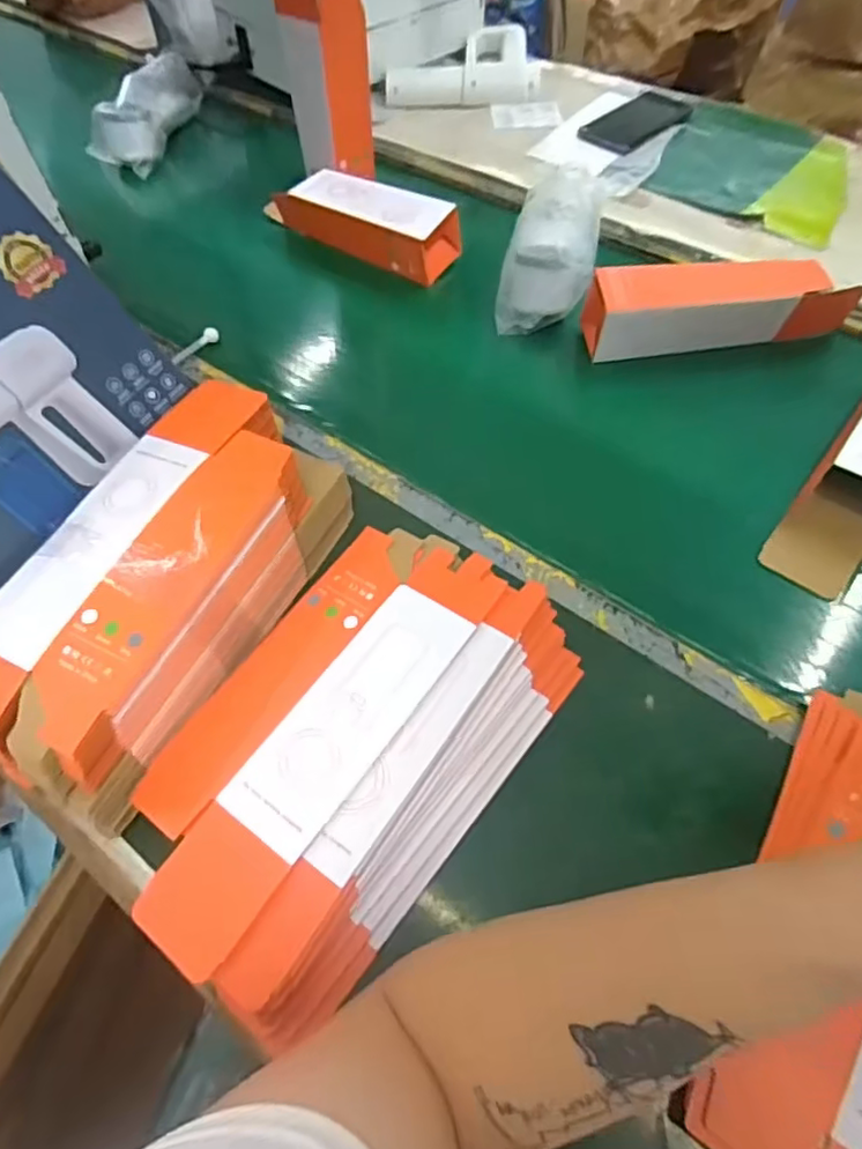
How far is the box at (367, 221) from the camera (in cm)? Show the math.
Edges: (293, 187), (460, 255)
Actual span parallel to the image plane: about 19.6 cm
Span in the image = sqrt((460 - 293)^2 + (255 - 187)^2) = 180 px
Focal length: about 690 px
Distance = focal length * actual span / span in the image = 690 * 19.6 / 180 = 75.1 cm
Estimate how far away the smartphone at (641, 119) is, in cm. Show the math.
Edges: (577, 136), (692, 106)
Actual span parallel to the image plane: about 15.0 cm
Span in the image = sqrt((692 - 577)^2 + (136 - 106)^2) = 119 px
Distance = focal length * actual span / span in the image = 690 * 15.0 / 119 = 87.0 cm
